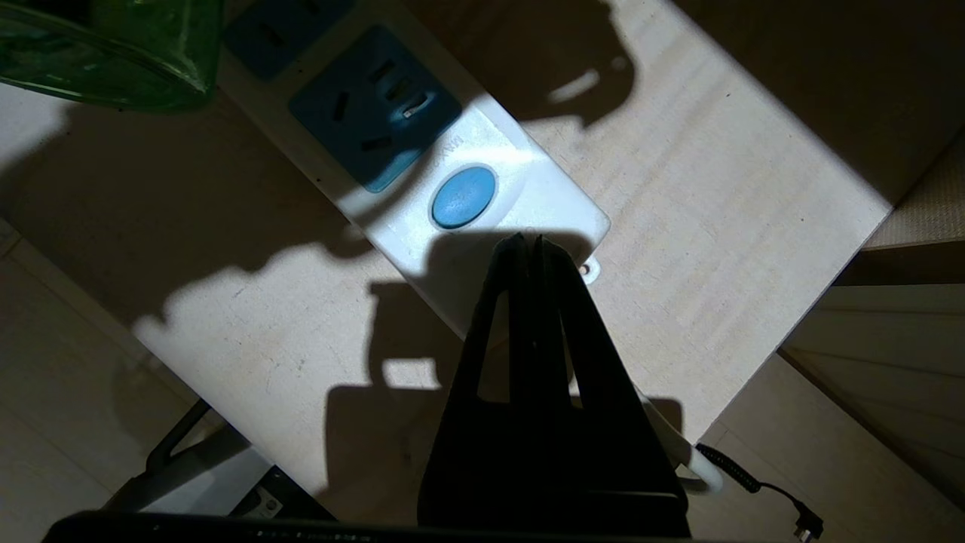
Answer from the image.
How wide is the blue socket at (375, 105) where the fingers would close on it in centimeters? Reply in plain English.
The breadth of the blue socket at (375, 105) is about 3.7 centimetres.
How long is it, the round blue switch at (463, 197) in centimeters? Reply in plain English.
From one end to the other, the round blue switch at (463, 197) is roughly 2.2 centimetres.
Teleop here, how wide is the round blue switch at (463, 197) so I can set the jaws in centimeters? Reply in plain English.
A grasp on the round blue switch at (463, 197) requires a jaw opening of about 1.4 centimetres.
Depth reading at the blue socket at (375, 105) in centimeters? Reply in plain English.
The distance between the lens and the blue socket at (375, 105) is 14.4 centimetres.
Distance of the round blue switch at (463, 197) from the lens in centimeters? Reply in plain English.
From where the picture was taken, the round blue switch at (463, 197) is about 13.8 centimetres away.
